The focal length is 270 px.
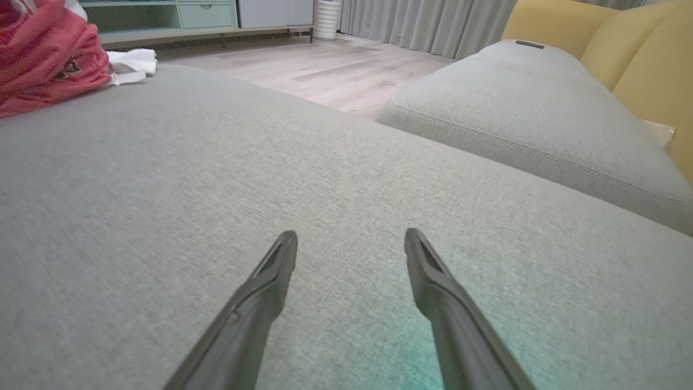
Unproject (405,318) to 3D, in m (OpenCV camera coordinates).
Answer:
(0.026, 0.044, 0.116)

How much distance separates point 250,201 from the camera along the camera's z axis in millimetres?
163

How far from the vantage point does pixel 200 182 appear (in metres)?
0.17

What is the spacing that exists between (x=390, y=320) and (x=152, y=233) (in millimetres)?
128

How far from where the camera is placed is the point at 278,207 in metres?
0.16

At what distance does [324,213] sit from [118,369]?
11.3cm

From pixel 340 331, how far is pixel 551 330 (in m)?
0.10

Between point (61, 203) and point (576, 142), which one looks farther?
point (576, 142)

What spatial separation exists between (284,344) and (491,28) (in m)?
3.80

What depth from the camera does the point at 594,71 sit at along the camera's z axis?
1.32 m

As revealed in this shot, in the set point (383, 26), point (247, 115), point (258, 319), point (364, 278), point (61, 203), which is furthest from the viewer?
point (383, 26)

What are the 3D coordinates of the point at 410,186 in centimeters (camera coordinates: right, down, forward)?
(4.6, -2.2, 19.6)

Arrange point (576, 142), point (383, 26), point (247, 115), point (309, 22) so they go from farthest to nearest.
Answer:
point (383, 26) → point (309, 22) → point (576, 142) → point (247, 115)

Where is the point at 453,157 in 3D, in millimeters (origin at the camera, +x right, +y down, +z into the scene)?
(104, -58, 260)

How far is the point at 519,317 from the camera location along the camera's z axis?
122mm

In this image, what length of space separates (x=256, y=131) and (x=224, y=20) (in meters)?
2.34

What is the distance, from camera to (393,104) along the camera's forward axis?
519 millimetres

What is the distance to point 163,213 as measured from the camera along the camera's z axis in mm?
150

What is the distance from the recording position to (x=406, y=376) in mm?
99

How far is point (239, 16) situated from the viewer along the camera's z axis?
6.600 feet

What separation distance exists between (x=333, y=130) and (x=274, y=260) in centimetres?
19.9

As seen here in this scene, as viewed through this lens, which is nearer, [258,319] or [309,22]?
[258,319]

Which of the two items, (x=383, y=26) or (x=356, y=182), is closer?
(x=356, y=182)
